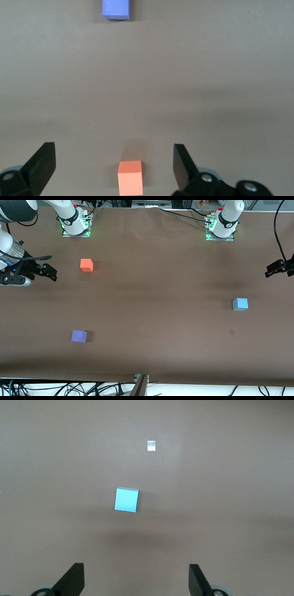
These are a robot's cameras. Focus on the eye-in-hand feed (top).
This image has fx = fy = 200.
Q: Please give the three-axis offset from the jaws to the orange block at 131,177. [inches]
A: right: 0.8, down: 9.6, forward: 12.6
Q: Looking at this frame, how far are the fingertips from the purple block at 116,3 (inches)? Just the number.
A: 14.5
